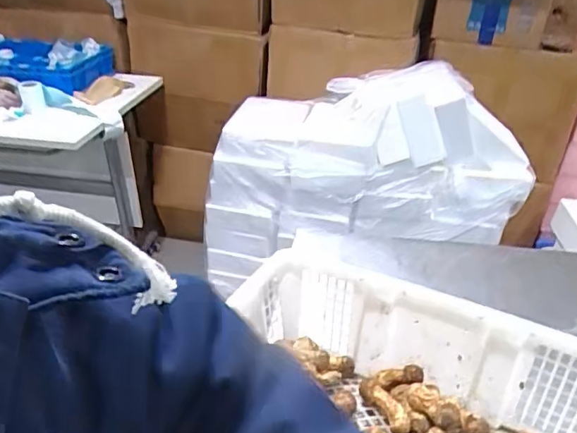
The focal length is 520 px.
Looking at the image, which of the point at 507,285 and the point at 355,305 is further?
the point at 507,285

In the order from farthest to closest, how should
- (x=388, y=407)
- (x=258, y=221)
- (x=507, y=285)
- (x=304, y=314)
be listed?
(x=258, y=221)
(x=507, y=285)
(x=304, y=314)
(x=388, y=407)

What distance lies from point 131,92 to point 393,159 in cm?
102.8

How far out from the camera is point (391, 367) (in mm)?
724

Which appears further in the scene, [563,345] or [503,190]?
[503,190]

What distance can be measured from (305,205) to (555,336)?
1.073 m

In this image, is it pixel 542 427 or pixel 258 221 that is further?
pixel 258 221

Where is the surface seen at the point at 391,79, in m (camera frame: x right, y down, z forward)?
(0.297, -0.396, 1.492)

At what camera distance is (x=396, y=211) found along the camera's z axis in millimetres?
1592

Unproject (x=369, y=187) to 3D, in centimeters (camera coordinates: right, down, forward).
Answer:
(24.6, -8.8, 155.6)

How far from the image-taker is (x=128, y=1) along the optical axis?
7.840ft

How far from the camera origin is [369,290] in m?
0.693

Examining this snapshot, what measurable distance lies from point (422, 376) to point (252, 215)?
43.01 inches

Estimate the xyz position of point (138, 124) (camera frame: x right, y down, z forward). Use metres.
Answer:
(-0.607, -0.373, 2.113)

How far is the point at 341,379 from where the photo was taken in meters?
0.734

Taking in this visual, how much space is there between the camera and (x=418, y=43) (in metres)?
1.667

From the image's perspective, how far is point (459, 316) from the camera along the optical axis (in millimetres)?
648

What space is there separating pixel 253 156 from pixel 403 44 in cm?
92.5

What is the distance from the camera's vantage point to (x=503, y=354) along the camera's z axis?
0.635m

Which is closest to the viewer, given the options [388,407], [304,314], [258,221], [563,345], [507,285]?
[563,345]

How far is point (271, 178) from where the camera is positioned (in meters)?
1.614

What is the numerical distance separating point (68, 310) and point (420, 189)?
141.4 cm

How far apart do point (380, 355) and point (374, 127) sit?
0.920m
